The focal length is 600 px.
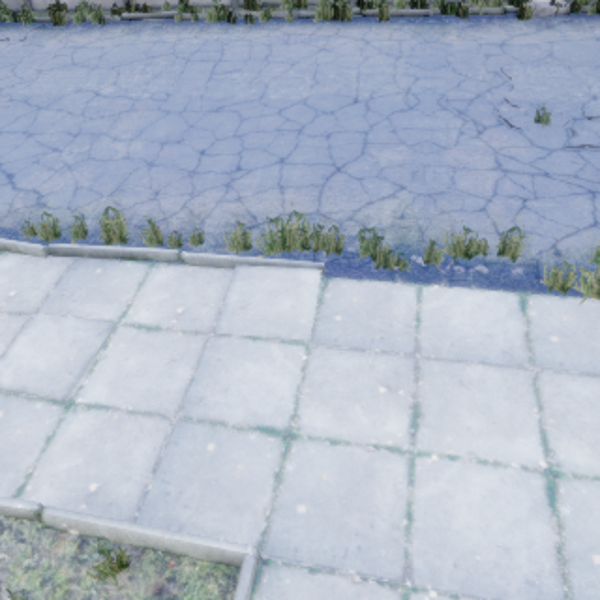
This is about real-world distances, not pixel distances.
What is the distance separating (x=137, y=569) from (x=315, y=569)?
1.24 m

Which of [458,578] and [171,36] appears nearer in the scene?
[458,578]

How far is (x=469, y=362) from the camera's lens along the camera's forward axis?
5584mm

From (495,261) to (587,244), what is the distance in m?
1.06

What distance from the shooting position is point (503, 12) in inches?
489

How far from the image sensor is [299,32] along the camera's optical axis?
12.5m

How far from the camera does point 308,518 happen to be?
4.61 metres

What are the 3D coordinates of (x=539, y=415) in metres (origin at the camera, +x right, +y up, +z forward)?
(1.94, -0.90, 5.15)

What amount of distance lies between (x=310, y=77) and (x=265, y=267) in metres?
5.51

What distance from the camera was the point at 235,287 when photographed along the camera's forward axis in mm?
6394

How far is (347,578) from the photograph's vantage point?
4.30m

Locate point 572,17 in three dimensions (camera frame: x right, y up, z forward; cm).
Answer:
(563, 587, 1203)

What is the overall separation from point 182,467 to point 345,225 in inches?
138

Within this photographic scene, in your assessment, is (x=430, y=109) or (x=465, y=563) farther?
(x=430, y=109)

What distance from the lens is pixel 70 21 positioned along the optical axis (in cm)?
1427

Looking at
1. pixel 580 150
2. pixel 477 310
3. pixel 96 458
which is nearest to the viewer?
pixel 96 458

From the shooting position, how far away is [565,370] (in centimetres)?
547

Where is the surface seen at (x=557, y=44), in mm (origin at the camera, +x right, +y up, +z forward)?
(4850, 4862, 11028)

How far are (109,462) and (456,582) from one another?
274cm

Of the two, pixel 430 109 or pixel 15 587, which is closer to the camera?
pixel 15 587

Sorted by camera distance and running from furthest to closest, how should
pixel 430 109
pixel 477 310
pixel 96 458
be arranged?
pixel 430 109
pixel 477 310
pixel 96 458

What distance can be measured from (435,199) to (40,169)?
577 centimetres

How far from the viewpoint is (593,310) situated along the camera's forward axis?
5975 mm
